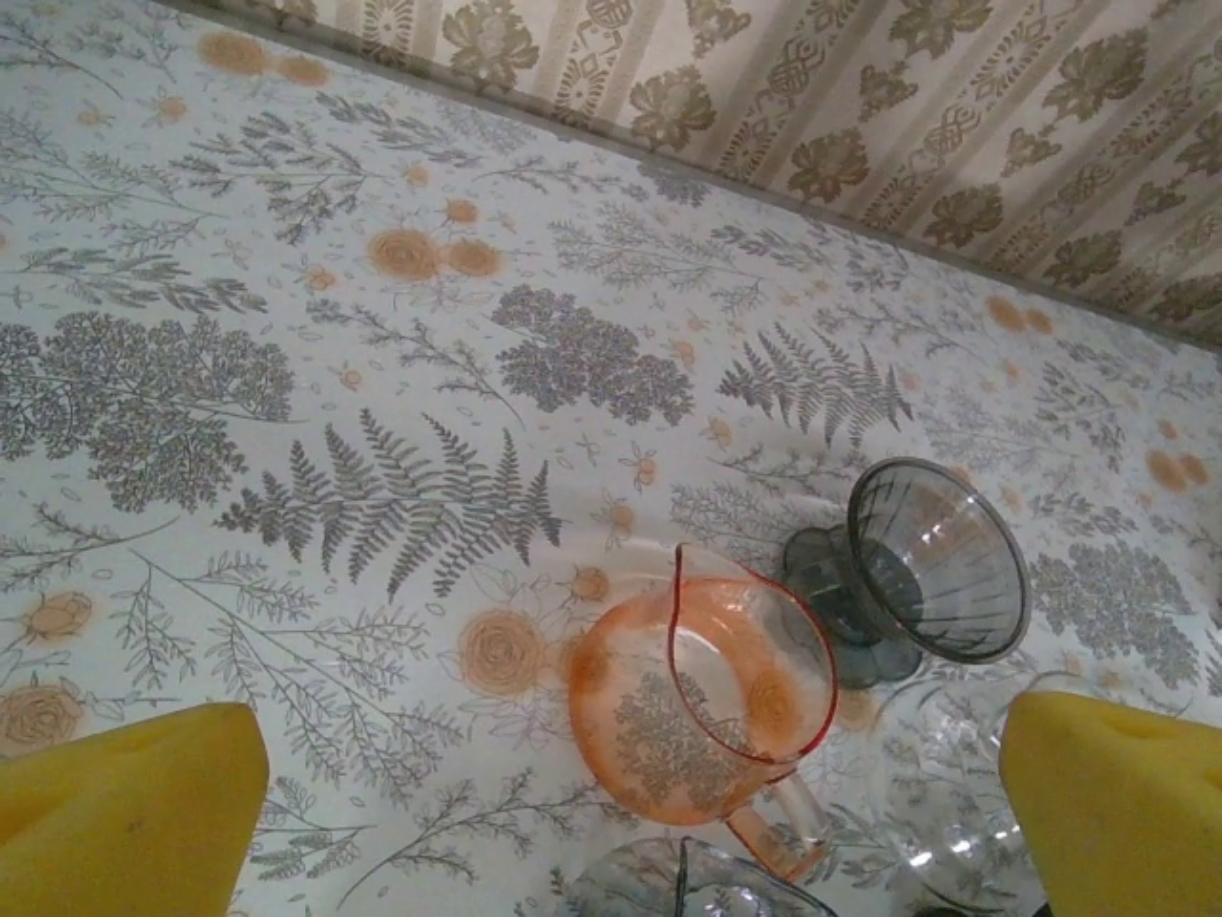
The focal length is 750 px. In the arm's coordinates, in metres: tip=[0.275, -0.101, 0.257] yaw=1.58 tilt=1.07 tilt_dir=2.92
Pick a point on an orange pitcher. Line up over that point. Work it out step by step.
Orange pitcher: pixel (701, 682)
Going straight down, the gripper lands at: (394, 871)
Error right in the picture ≈ 0.135 m
Error up in the picture ≈ 0.084 m
Picture right, in the arm's axes = (cos(yaw), sin(yaw)) = (cos(1.58), sin(1.58)) = (-0.009, 1.000)
Picture up, in the arm's axes = (-sin(yaw), cos(yaw)) = (-1.000, -0.009)
Move = error right × picture right + error up × picture up = 0.135 × (-0.009, 1.000) + 0.084 × (-1.000, -0.009) = (-0.085, 0.134) m
Goal = tip + move = (0.275, -0.101) + (-0.085, 0.134) = (0.190, 0.033) m
Length of the move = √((-0.085)² + 0.134²) = 0.159 m
Already lined up (within 0.02 m)? 0.159 ≥ 0.02, so no
